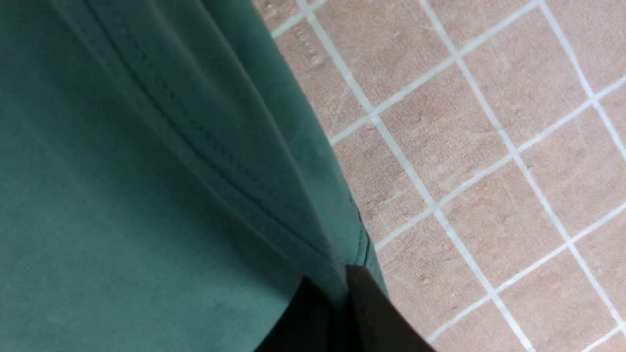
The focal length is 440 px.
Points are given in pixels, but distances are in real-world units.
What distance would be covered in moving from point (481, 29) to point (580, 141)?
0.06 meters

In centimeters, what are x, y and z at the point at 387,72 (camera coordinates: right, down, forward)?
(2.6, -4.5, 17.7)

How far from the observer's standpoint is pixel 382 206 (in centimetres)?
18.6

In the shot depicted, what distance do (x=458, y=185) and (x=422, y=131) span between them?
0.091 feet

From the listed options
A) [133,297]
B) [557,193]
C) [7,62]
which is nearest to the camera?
[7,62]

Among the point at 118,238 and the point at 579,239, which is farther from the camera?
the point at 579,239

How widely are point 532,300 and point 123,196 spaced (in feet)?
0.57

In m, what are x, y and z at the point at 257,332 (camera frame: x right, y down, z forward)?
(-0.026, 0.060, 0.179)

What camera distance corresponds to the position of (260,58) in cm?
15.9

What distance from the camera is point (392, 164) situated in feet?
0.60

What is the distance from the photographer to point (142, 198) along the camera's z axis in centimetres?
15.5

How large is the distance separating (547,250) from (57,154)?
196 mm

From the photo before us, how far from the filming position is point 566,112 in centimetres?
18.5

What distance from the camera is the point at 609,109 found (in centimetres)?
18.6

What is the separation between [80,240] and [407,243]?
12.7 cm

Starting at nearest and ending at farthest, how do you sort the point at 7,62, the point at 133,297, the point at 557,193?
the point at 7,62
the point at 133,297
the point at 557,193

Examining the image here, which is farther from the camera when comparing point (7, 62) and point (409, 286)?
point (409, 286)

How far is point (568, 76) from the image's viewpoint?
182 mm

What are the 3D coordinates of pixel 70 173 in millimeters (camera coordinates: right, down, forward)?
(-86, -4, 153)

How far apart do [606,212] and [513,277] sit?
4.9 centimetres

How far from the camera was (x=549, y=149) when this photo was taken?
187 millimetres

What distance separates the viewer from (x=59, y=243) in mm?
160

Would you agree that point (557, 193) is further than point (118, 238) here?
Yes
